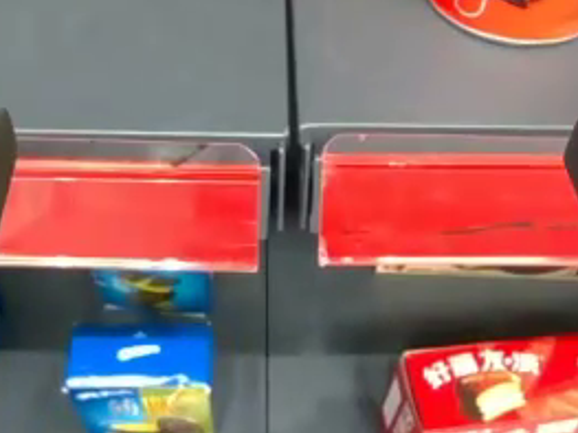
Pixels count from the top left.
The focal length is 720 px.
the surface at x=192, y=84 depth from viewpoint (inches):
9.6
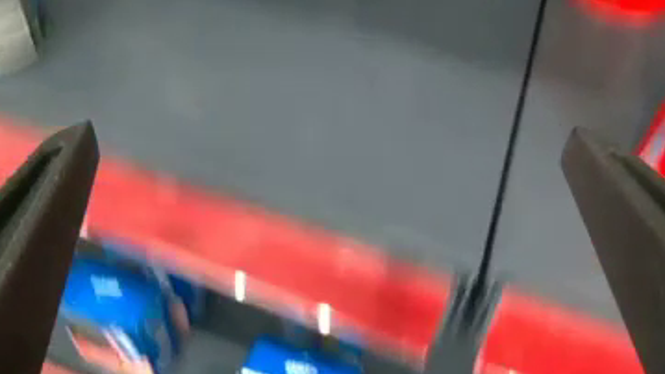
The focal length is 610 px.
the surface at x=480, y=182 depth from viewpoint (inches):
11.7
